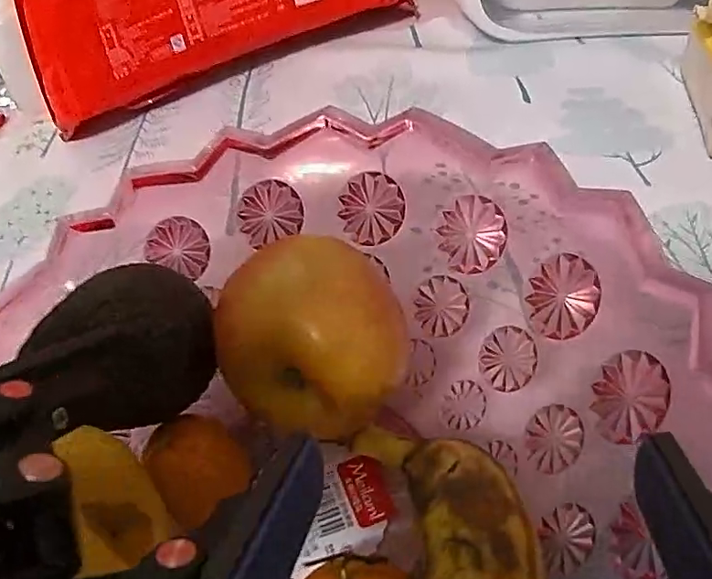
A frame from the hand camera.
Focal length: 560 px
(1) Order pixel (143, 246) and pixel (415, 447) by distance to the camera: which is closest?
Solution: Pixel (415, 447)
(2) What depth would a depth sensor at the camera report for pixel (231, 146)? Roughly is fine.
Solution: Roughly 226 mm
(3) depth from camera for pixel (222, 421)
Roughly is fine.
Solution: Roughly 205 mm
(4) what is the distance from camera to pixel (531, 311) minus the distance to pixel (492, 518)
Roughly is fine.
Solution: Roughly 45 mm
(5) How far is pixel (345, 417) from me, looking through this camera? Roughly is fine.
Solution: Roughly 173 mm
